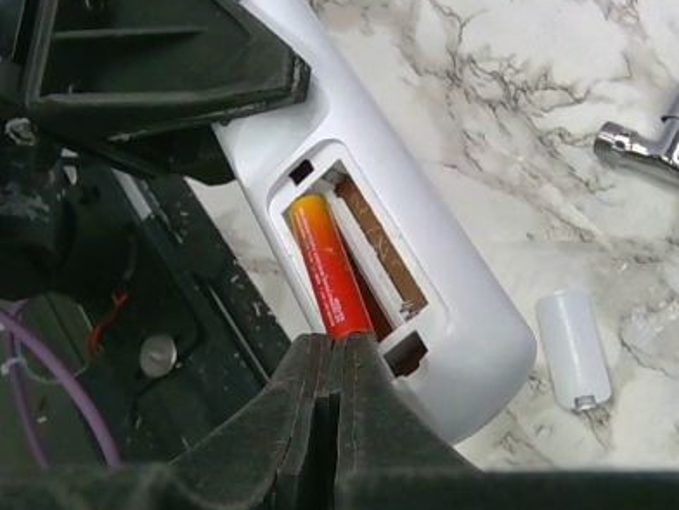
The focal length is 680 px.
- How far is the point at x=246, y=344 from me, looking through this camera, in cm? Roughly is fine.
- 44 centimetres
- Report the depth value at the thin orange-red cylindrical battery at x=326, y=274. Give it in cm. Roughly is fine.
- 16 centimetres
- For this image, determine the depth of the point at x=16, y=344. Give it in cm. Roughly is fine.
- 52 centimetres
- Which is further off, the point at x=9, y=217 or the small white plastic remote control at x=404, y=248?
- The point at x=9, y=217
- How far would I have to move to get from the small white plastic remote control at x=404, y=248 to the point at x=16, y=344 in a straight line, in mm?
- 458 millimetres
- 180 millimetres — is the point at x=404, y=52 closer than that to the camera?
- No
